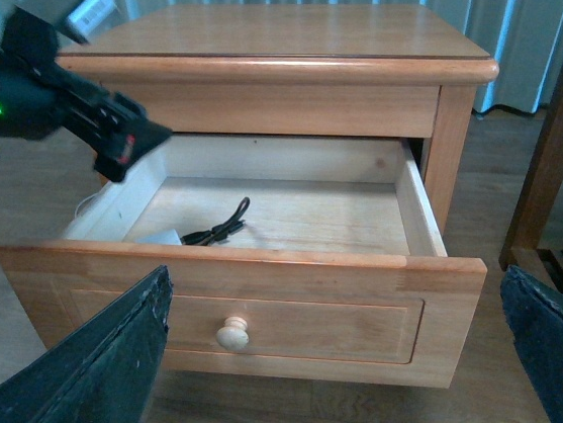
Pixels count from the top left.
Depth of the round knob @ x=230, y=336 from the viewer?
roughly 31.3 centimeters

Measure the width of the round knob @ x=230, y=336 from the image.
roughly 2.4 centimeters

